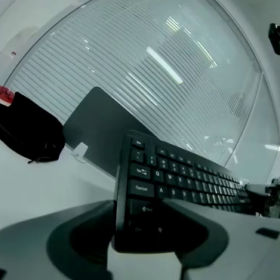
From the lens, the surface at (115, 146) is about 0.409m away.
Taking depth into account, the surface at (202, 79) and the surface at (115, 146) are 0.554m apart.
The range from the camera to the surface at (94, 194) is 0.263m.
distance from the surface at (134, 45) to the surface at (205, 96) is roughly 0.422m
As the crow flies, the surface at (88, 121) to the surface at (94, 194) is 0.242m.
